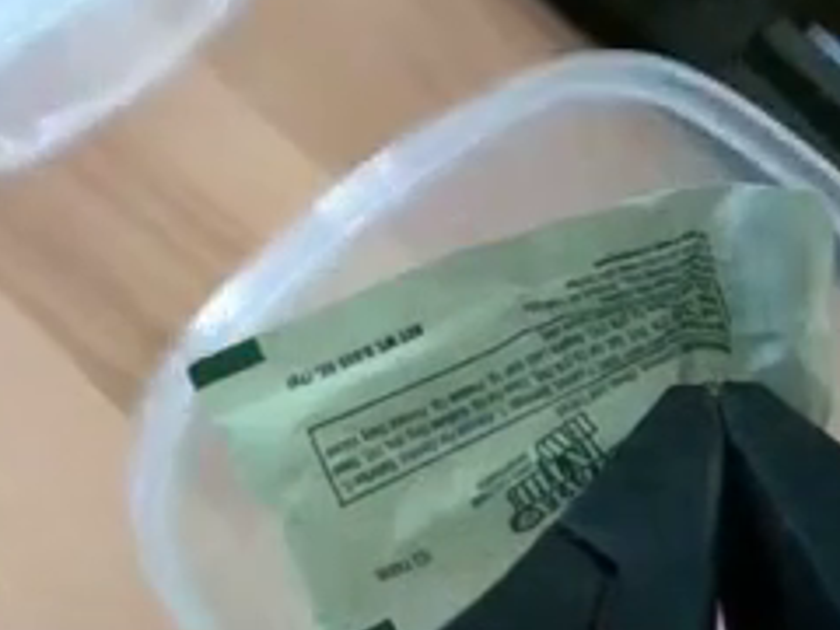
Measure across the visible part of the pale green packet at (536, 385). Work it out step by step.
True span ≈ 6.3 cm
Edges: (280, 519), (830, 232)
Apparent span = √((830 − 280)² + (519 − 232)²) = 620 px
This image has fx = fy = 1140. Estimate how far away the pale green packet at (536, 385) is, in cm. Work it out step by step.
Depth = focal length × true span / apparent span = 1140 × 6.3 / 620 = 11.6 cm
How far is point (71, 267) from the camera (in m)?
0.171
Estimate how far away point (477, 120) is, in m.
0.131
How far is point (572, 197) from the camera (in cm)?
18.7
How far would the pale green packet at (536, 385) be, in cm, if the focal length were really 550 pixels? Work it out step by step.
Depth = focal length × true span / apparent span = 550 × 6.3 / 620 = 5.6 cm
